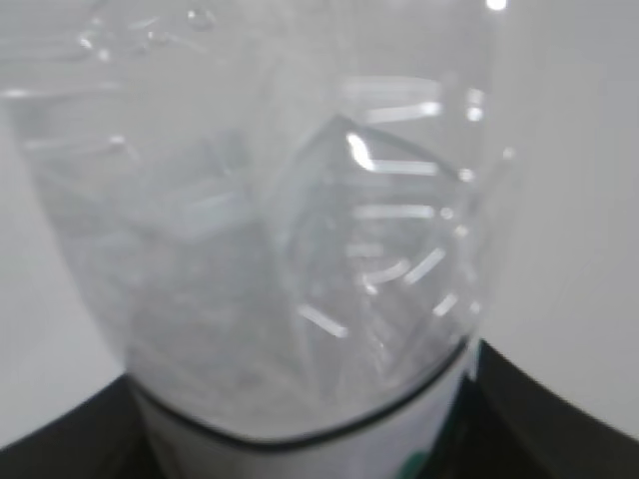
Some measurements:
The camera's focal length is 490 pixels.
Checking: how far is the spot at (x=600, y=288) from my camera right now?
[A] 560 millimeters
[B] 995 millimeters
[C] 316 millimeters
Answer: C
How far back from the lens is the spot at (x=585, y=236)?
[A] 486 millimeters
[B] 222 millimeters
[C] 151 millimeters
[D] 329 millimeters
Answer: D
What's the spatial distance between the spot at (x=600, y=288) and the spot at (x=585, y=236)?
[A] 16 millimeters
[B] 36 millimeters
[C] 53 millimeters
[D] 24 millimeters
Answer: B
How far away does the spot at (x=550, y=274) sit from the point where this was shot?
[A] 209 millimeters
[B] 323 millimeters
[C] 135 millimeters
Answer: B
dist the spot at (x=618, y=55) to the spot at (x=6, y=259)?
[A] 446 millimeters
[B] 630 millimeters
[C] 316 millimeters
Answer: A
Give me the depth of the spot at (x=610, y=147).
[A] 108 millimeters
[B] 346 millimeters
[C] 193 millimeters
Answer: B
Of the two, the spot at (x=6, y=259) and the spot at (x=618, y=55), which is closest to the camera?
[A] the spot at (x=618, y=55)
[B] the spot at (x=6, y=259)
Answer: B
Can you estimate how far the spot at (x=610, y=147) is from the spot at (x=546, y=205)?
[A] 106 millimeters
[B] 181 millimeters
[C] 36 millimeters
[D] 62 millimeters
Answer: D
